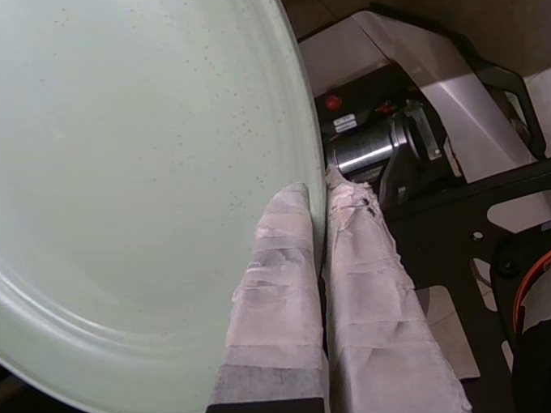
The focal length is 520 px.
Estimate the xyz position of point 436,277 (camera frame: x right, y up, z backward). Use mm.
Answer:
(90, -40, -297)

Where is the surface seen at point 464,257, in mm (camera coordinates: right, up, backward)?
(103, -28, -287)

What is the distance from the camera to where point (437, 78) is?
854 mm

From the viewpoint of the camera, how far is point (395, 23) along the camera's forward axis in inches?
33.70

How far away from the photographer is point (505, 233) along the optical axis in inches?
10.91

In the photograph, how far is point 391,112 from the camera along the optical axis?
0.891m

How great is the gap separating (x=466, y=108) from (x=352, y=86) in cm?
18.7

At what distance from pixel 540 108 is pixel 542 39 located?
0.128 metres

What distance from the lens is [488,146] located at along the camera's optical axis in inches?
34.19

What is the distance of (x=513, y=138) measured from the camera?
0.879 meters

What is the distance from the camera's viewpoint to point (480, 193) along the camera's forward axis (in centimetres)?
27.9

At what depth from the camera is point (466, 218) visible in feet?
0.930

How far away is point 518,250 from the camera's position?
0.267 meters

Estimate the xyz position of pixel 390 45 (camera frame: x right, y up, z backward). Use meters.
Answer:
(0.184, 0.259, -0.859)

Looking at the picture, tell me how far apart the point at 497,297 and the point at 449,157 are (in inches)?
26.41
